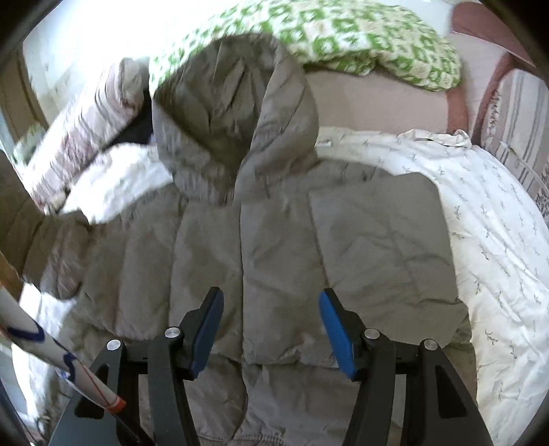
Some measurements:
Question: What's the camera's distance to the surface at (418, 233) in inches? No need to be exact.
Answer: About 6 inches

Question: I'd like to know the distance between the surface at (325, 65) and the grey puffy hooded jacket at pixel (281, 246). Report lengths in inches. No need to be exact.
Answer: About 14 inches

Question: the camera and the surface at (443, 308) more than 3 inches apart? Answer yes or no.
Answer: Yes

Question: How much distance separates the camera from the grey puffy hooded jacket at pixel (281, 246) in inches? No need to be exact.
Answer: About 8 inches

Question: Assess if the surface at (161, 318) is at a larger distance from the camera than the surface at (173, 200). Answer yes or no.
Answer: No

